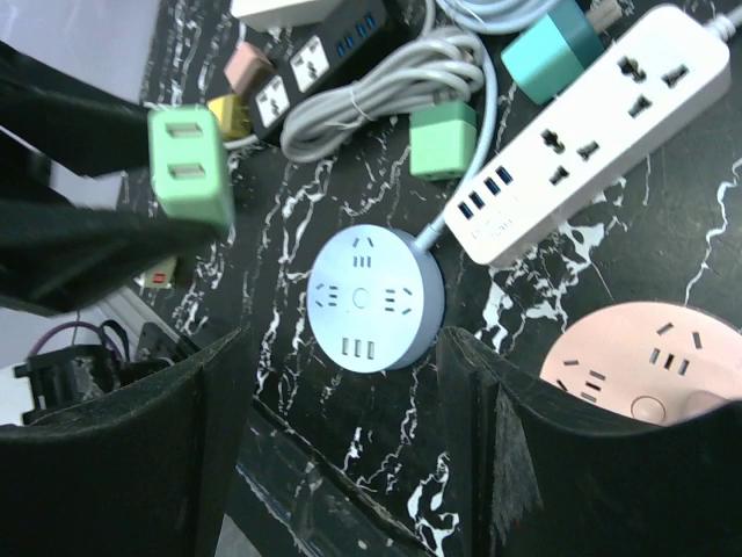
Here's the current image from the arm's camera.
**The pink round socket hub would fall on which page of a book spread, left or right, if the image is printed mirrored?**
Left.

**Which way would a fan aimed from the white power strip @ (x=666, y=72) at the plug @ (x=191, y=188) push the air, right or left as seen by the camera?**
Left.

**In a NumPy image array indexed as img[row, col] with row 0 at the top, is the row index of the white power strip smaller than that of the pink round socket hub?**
Yes.

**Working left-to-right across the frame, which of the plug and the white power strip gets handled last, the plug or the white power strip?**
The white power strip.

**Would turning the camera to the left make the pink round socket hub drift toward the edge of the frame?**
Yes.

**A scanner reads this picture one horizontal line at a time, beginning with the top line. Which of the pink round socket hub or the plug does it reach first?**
The plug.

